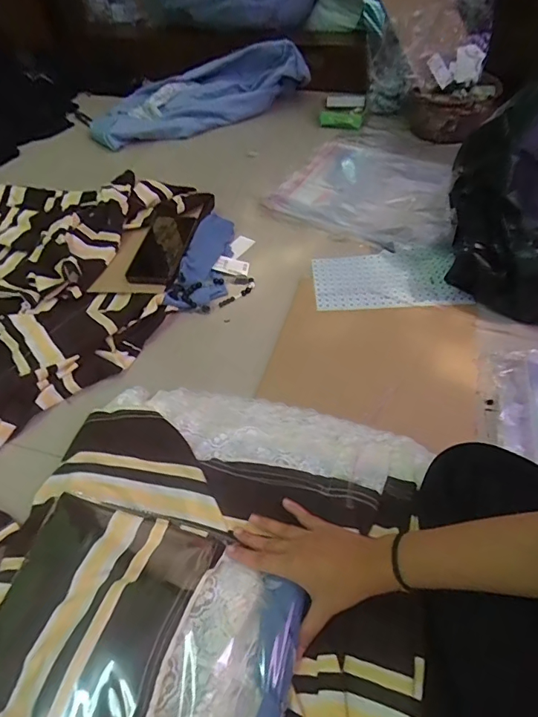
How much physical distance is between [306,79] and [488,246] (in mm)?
603

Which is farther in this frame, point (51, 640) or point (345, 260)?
point (345, 260)

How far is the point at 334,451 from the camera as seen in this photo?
0.539 m

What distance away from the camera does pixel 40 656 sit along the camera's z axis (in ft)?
1.301

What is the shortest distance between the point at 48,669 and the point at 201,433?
257 mm

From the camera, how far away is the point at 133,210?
814 millimetres

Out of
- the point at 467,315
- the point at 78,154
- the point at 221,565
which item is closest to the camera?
the point at 221,565

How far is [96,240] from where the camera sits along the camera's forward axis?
0.758 meters

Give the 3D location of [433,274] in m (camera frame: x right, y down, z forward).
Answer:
(0.255, -0.130, 0.725)

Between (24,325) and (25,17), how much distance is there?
0.880 metres

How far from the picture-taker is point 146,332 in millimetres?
663

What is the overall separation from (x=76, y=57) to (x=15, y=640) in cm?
124.1

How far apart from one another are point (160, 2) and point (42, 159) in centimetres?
42.0

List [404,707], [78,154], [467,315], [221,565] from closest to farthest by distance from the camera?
[404,707]
[221,565]
[467,315]
[78,154]

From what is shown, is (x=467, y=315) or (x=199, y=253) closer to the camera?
(x=467, y=315)

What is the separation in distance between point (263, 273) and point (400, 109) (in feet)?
1.534

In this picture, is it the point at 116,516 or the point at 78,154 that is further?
the point at 78,154

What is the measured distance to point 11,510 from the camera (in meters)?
0.522

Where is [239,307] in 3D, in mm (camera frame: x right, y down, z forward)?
(-44, -77, 704)

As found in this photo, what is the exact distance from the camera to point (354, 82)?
0.984 metres

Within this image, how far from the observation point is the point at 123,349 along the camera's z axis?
0.644 metres

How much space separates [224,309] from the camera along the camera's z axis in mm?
704

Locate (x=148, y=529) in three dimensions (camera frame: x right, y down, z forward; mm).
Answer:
(-121, 173, 473)
